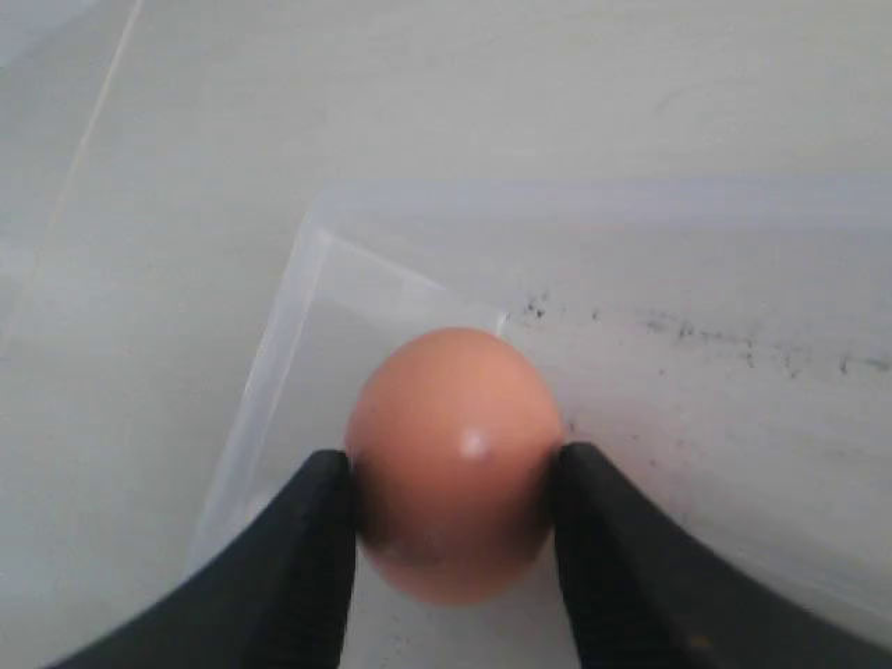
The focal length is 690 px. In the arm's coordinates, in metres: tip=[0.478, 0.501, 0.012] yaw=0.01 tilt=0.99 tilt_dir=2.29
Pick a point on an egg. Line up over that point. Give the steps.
Egg: at (456, 425)
Spot straight below the gripper: (452, 502)
Error right in the picture ~ 0.011 m
Error up in the picture ~ 0.011 m
Picture right, in the arm's axes = (cos(yaw), sin(yaw)) = (cos(0.01), sin(0.01)) = (1.000, 0.010)
Picture up, in the arm's axes = (-sin(yaw), cos(yaw)) = (-0.010, 1.000)
Move = error right * picture right + error up * picture up = 0.011 * (1.000, 0.010) + 0.011 * (-0.010, 1.000) = (0.011, 0.011) m
Target = tip + move = (0.478, 0.501) + (0.011, 0.011) = (0.489, 0.512) m
Distance to move = sqrt(0.011**2 + 0.011**2) = 0.016 m
Lined up before the move (within 0.02 m)? 0.016 < 0.02, so yes
